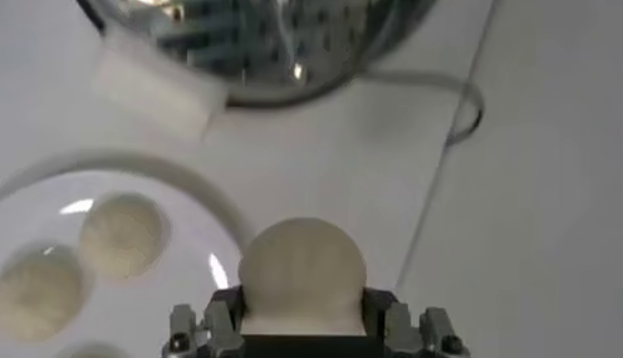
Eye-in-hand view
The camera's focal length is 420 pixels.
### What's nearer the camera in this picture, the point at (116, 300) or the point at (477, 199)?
The point at (116, 300)

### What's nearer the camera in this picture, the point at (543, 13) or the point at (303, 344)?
The point at (303, 344)

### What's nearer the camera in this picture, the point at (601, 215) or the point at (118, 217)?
The point at (118, 217)

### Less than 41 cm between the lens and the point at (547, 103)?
Nope

